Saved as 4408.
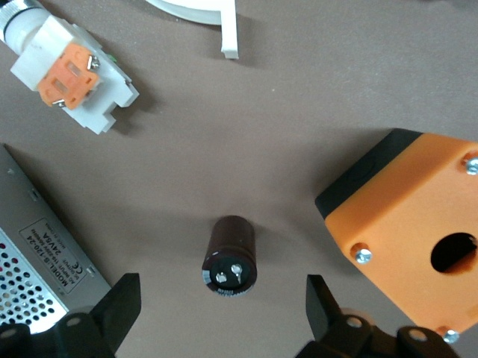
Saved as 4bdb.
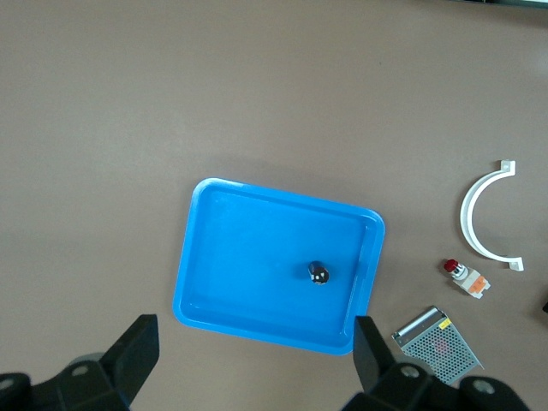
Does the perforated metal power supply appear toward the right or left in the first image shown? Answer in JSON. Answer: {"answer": "left"}
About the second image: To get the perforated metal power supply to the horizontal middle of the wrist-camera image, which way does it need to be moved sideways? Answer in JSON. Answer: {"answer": "left"}
